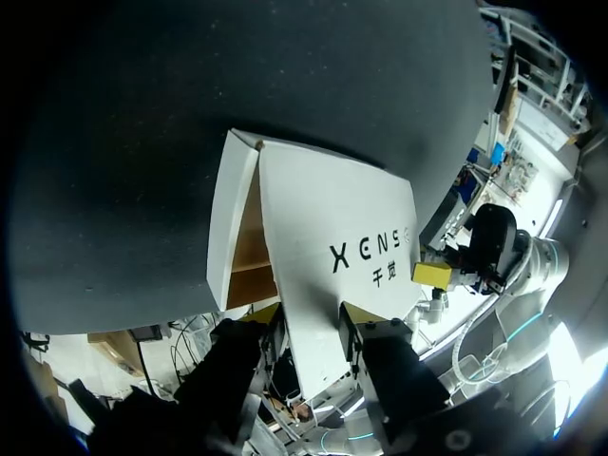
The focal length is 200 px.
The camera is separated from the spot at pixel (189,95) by 7.3 centimeters.
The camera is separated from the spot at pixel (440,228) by 96.0 centimeters.
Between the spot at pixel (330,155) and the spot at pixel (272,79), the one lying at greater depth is the spot at pixel (330,155).
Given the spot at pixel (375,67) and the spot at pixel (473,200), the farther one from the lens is the spot at pixel (473,200).
